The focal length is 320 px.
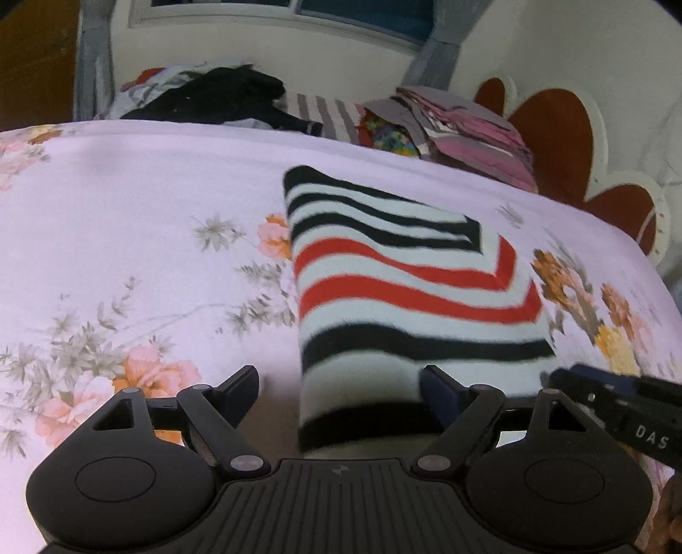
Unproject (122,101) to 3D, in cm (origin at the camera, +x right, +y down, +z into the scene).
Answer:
(-78.6, -70.1, 78.0)

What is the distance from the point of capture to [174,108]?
814 mm

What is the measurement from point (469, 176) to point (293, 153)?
11.70 inches

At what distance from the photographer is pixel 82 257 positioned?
7.99 inches

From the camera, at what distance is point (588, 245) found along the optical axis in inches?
18.54

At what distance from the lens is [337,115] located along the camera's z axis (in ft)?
4.40

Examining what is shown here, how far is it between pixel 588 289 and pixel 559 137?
1.06 meters

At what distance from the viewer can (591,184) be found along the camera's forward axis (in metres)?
0.88

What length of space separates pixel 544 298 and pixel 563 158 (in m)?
1.11

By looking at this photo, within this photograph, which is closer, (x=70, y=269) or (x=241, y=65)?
(x=70, y=269)

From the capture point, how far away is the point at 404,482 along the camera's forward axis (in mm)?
56

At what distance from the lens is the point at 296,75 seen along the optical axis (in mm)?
1405

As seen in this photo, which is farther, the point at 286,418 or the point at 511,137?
the point at 511,137

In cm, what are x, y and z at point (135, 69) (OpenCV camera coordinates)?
(-112.4, -123.8, 112.8)

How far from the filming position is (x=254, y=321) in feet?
0.72

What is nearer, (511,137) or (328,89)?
(511,137)

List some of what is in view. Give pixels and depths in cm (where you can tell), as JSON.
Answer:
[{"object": "floral bedsheet", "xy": [128, 213], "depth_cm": 24.5}, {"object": "folded striped garment", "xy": [409, 298]}, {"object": "red-brown headboard", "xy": [567, 141], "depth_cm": 95.6}]

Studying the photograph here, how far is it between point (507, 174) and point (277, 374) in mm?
1015
